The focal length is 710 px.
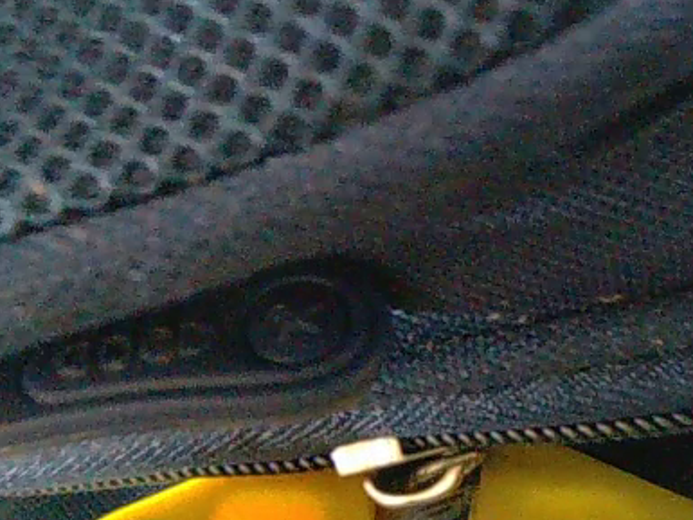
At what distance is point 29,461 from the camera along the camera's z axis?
7.7 centimetres

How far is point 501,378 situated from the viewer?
0.215 feet

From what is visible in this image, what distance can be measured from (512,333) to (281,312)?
0.070 feet

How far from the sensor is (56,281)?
0.215ft

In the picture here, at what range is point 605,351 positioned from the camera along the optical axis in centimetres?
6.3

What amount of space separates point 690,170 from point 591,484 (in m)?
0.034

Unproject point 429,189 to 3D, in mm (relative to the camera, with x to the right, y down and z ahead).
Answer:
(7, -6, 61)

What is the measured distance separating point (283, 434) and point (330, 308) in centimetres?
1.3

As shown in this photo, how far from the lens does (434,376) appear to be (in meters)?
0.067

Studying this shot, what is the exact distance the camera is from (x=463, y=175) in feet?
0.196

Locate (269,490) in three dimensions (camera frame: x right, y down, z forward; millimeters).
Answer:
(-8, 23, 76)

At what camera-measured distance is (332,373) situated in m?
0.063

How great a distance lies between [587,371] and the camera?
64mm

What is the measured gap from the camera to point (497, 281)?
0.066 metres

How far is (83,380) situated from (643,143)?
0.179 feet

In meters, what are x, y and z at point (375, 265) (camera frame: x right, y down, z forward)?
(0.003, 0.000, 0.066)

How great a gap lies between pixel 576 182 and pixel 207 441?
1.65 inches
